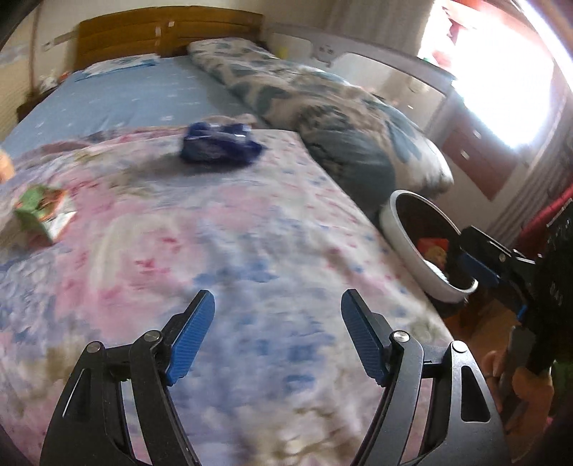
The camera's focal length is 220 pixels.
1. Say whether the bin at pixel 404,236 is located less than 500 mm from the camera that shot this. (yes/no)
yes
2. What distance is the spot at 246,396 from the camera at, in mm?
116 mm
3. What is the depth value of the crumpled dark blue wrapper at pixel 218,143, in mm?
243 mm
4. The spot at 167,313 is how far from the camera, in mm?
142 mm
